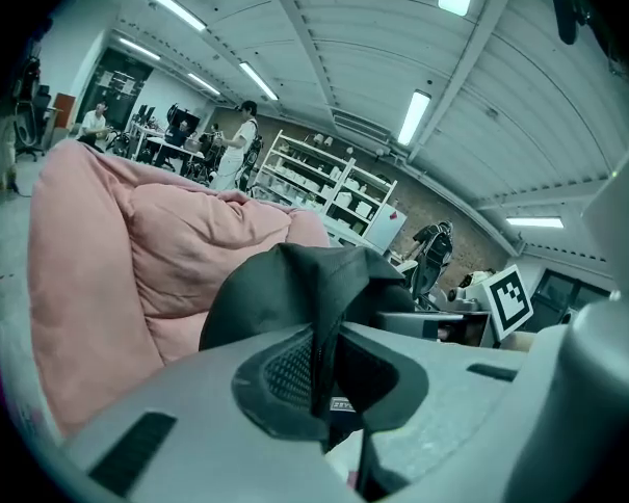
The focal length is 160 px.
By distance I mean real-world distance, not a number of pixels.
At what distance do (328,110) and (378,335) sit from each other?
407.1cm

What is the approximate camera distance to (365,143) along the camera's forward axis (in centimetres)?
311.3

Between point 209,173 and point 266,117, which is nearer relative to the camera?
point 209,173

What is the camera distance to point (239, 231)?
0.29 meters

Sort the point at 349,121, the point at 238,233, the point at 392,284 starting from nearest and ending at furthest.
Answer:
1. the point at 392,284
2. the point at 238,233
3. the point at 349,121

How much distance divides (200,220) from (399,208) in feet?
12.65

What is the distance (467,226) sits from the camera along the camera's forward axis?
289.4 centimetres

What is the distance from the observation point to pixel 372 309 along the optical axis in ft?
0.54

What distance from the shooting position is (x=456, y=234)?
3.01 metres

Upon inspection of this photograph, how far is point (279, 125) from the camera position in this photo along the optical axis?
3.75 m

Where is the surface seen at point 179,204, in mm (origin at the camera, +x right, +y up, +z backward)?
(-207, 70, -194)

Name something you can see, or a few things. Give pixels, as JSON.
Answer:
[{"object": "strap", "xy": [319, 335]}]

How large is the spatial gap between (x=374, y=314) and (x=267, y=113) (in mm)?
5720

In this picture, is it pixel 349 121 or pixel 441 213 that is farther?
pixel 441 213

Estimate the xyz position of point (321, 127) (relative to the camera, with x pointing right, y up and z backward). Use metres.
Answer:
(0.162, 3.326, -3.518)

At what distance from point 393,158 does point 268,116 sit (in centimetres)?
382.7

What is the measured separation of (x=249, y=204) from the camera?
0.34 m

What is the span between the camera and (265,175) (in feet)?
11.63
